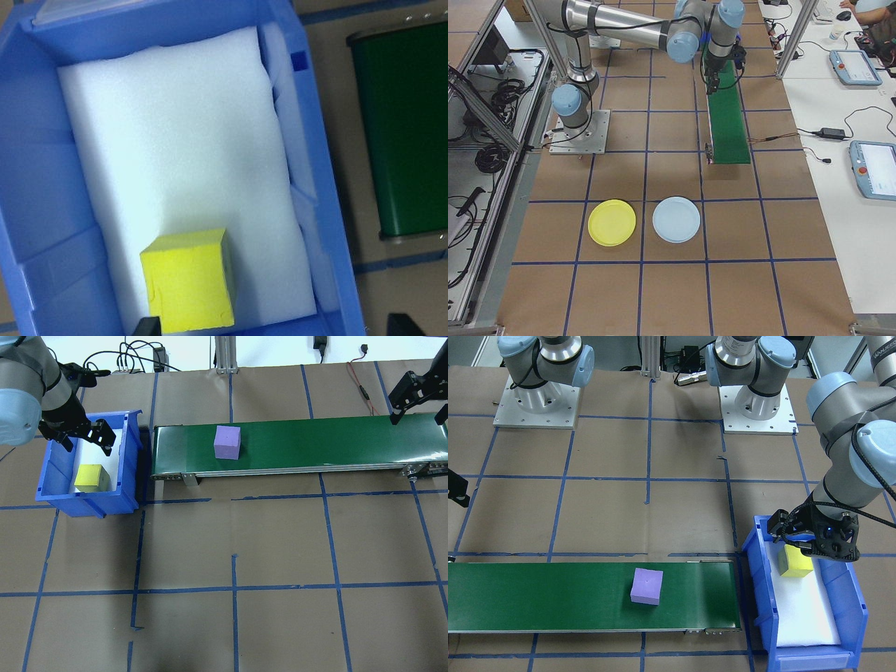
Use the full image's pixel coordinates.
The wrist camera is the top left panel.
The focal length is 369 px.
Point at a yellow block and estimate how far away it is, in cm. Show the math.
Position in the image: (189, 280)
Edge pixels: (146, 287), (226, 277)
Apparent size = sqrt((226 - 146)^2 + (287 - 277)^2) = 81 px
Actual size ≈ 5.7 cm
Distance from the camera = focal length * actual size / apparent size = 369 * 5.7 / 81 = 26.0 cm
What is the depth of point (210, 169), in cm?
31.3
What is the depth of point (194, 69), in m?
0.306
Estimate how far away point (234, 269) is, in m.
0.321
